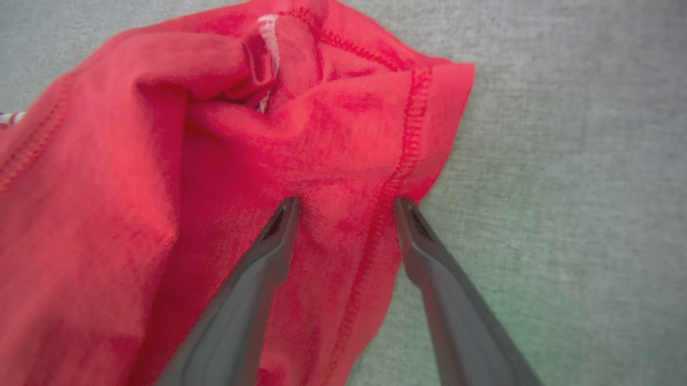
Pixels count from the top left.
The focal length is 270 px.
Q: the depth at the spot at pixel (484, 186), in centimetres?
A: roughly 8.7 centimetres
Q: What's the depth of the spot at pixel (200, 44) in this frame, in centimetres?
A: roughly 8.5 centimetres
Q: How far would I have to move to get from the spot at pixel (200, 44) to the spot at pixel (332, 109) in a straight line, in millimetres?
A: roughly 49 millimetres
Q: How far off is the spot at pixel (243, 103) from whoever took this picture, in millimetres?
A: roughly 99 millimetres
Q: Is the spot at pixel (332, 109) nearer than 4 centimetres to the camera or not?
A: no
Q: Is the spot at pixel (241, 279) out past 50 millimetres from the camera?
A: yes
